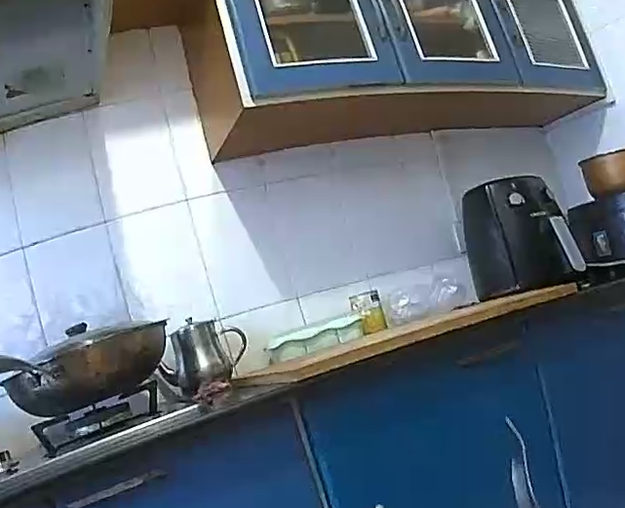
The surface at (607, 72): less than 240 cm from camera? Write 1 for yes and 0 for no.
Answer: 1
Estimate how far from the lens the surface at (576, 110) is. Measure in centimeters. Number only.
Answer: 173.9
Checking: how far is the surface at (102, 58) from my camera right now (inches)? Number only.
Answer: 47.9
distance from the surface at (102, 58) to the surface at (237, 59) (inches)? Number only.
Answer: 11.9
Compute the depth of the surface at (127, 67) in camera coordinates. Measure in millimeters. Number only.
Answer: 1430
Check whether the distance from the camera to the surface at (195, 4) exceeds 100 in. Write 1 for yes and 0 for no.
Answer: 0
